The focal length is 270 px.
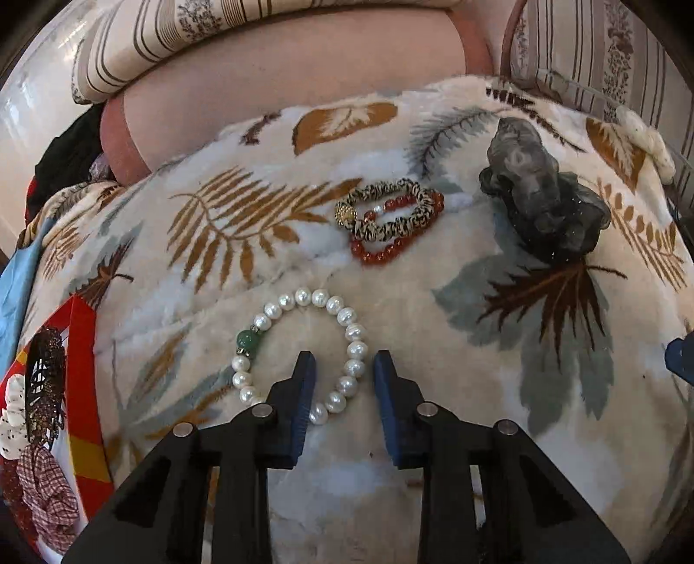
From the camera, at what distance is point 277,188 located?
0.196m

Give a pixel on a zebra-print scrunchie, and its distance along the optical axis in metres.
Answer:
(391, 208), 0.168 metres

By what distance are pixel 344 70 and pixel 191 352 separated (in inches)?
17.67

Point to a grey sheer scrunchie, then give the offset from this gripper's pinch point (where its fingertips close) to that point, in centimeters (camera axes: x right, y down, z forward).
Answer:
[542,195], offset (9.6, -8.1, -3.3)

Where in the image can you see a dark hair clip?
[44,378]

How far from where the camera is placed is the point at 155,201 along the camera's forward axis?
9.29 inches

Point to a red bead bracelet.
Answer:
[391, 247]

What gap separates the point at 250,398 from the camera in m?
0.112

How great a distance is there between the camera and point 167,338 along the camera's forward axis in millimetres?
136

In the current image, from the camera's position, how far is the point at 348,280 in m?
0.143

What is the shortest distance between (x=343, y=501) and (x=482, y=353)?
0.090 m

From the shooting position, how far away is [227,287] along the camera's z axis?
15.1 centimetres

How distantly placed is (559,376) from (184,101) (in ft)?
1.774

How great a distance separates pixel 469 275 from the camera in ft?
0.445

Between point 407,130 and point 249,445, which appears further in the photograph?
point 407,130

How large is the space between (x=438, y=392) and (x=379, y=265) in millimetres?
74

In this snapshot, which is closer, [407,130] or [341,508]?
[341,508]

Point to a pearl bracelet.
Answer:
(304,347)

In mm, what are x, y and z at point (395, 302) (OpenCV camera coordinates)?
(25, 6, 133)

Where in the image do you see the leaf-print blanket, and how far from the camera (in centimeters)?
(434, 391), 10.6 centimeters

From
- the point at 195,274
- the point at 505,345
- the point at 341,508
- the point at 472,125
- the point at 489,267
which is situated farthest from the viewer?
the point at 472,125

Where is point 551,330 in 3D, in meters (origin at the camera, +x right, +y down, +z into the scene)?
(0.110, 0.021, 0.110)

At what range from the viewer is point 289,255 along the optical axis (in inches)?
6.09
